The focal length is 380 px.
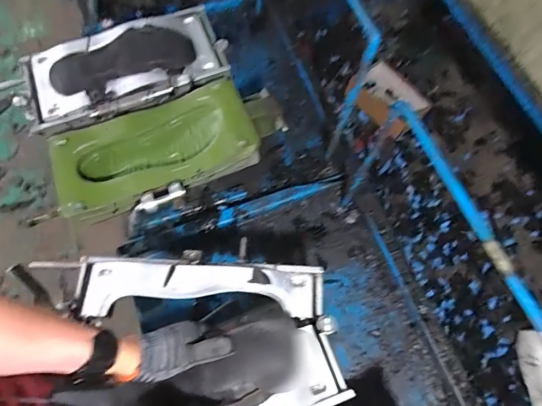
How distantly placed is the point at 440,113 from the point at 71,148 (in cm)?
164.8

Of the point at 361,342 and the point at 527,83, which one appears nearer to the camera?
the point at 361,342

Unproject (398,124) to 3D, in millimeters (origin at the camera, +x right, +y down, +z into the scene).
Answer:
(584, -358, 1739)

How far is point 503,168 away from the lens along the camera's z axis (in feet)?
5.66

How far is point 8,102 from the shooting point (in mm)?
789

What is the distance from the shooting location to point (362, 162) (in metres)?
1.66

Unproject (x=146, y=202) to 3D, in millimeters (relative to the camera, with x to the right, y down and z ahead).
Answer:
(-215, -1, 656)

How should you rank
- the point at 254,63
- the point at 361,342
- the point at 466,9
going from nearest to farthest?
the point at 361,342 < the point at 254,63 < the point at 466,9

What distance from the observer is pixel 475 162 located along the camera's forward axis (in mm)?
1750

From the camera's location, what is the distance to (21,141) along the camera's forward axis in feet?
5.41

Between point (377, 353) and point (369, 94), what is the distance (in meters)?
1.36

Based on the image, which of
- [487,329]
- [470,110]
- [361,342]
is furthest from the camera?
[470,110]

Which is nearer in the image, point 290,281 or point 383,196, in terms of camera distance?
point 290,281

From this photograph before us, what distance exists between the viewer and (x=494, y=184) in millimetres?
1710

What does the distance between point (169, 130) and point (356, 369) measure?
58.2 centimetres

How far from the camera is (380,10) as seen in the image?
2.09 m

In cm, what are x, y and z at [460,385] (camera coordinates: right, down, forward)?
(34.5, 33.3, 69.3)

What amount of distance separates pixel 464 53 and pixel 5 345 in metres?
2.20

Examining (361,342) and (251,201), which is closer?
(361,342)

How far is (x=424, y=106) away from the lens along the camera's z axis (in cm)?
171.2

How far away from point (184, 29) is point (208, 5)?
0.734 ft

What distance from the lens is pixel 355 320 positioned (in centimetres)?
73.7

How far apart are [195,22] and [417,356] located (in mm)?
825
